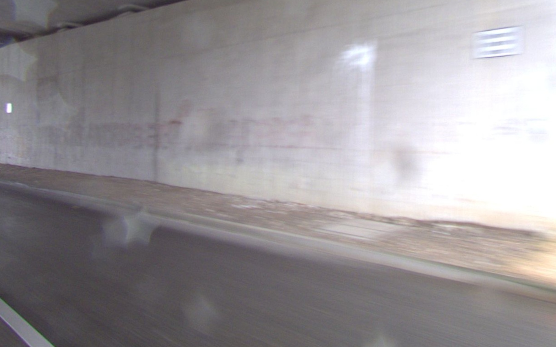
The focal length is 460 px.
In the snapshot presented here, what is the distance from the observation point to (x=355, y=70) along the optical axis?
334 inches

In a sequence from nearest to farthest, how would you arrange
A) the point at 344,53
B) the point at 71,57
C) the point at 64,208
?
the point at 344,53 < the point at 64,208 < the point at 71,57

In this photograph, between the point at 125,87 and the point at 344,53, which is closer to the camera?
the point at 344,53

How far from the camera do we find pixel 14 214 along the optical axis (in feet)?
32.6

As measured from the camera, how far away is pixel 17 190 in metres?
14.5

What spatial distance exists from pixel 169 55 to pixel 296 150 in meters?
5.76

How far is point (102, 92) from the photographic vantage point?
16498mm

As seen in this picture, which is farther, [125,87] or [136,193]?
[125,87]

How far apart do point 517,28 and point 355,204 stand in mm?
4059

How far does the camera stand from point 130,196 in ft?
38.5

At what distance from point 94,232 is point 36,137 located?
686 centimetres

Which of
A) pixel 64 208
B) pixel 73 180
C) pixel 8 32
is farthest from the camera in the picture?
pixel 8 32

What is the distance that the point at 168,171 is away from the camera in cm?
1335

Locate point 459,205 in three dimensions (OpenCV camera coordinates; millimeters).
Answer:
(2889, 496, 7092)

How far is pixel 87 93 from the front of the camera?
1735 centimetres

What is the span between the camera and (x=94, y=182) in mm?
15208

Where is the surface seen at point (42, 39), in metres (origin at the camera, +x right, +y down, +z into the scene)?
(-12.34, -6.91, 24.76)

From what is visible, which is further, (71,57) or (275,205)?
(71,57)

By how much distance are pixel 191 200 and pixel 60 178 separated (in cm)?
866

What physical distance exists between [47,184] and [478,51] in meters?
13.6

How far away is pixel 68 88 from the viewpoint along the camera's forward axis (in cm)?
1859

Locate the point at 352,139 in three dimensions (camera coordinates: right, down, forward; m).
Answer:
(1.43, -0.64, 8.58)

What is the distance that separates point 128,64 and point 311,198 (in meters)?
8.82
